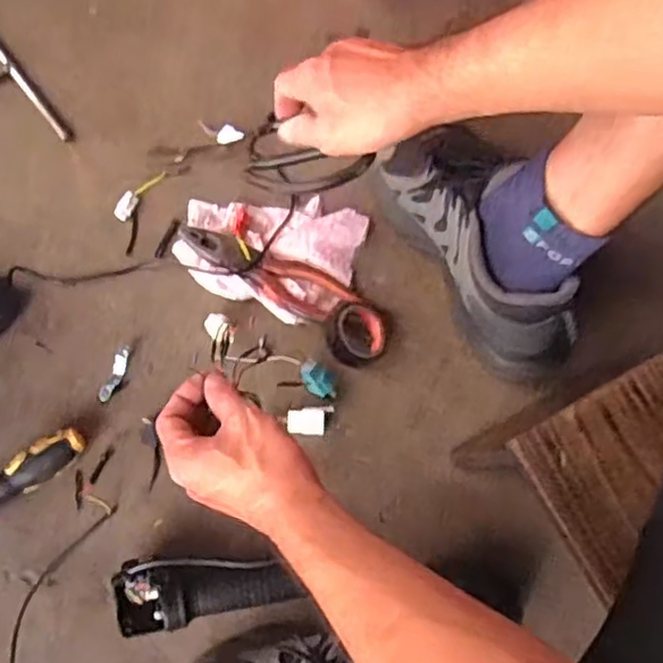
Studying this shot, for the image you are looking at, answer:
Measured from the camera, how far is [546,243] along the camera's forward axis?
1.792 feet

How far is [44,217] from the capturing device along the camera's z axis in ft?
2.13

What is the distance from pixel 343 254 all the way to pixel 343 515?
328mm

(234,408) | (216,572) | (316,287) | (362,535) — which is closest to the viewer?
(362,535)

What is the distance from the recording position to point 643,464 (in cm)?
52.4

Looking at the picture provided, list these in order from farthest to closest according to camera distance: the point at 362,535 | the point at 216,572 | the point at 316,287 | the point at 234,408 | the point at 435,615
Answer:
1. the point at 316,287
2. the point at 216,572
3. the point at 234,408
4. the point at 362,535
5. the point at 435,615

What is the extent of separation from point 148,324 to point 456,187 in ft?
0.96

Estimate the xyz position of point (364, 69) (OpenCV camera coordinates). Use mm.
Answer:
(21, -170, 470)

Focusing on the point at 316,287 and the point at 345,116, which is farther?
the point at 316,287

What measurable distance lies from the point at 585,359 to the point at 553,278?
6.95 inches

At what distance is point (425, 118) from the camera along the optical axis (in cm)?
44.9

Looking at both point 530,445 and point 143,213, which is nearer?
point 530,445

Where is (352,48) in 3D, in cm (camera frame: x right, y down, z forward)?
(1.3, -19.1, 48.7)

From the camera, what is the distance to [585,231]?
0.53 meters

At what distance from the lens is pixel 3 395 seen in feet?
1.93

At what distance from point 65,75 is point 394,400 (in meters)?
0.46

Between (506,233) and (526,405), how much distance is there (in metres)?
0.17

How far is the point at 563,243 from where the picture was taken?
54.2 cm

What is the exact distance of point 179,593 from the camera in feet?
1.70

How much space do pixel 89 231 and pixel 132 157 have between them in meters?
0.09

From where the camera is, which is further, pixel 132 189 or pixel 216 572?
pixel 132 189

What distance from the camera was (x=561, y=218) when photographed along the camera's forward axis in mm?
525

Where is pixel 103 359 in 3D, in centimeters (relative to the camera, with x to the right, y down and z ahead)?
(-20.5, 2.5, 60.7)
